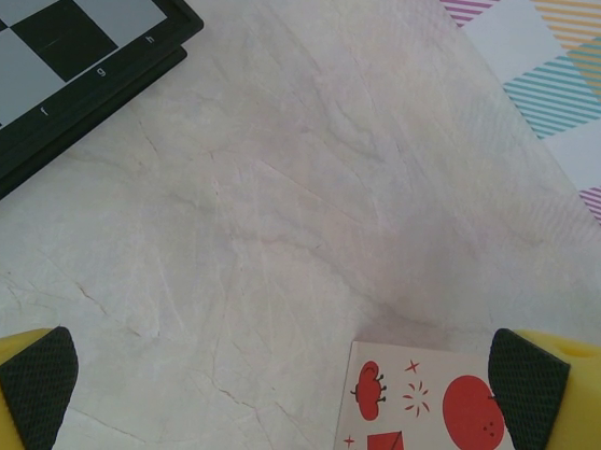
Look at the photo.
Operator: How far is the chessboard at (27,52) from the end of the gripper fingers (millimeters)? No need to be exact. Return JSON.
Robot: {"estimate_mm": 219}
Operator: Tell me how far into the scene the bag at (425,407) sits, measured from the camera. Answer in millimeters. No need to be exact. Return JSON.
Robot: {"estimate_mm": 248}
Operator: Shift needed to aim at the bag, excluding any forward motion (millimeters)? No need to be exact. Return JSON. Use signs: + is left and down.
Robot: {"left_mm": -86, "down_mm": 151}
